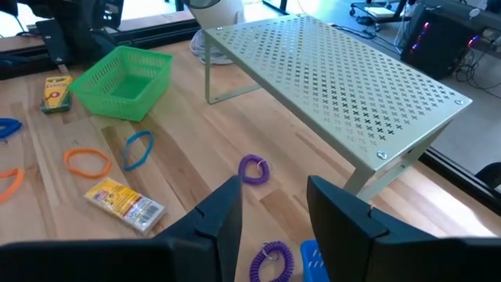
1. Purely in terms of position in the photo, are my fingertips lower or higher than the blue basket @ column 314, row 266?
In the photo, the fingertips appear higher than the blue basket @ column 314, row 266.
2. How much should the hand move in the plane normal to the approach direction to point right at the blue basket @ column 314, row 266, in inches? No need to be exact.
Go 2in to the right and 6in down.
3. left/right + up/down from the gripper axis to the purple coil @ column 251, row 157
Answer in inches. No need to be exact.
It's 1in to the left and 4in down.
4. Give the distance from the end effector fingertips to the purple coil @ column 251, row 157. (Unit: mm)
Around 283mm, I'd say.
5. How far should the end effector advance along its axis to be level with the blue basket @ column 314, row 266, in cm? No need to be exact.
It's 9cm.
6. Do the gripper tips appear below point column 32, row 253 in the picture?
No.
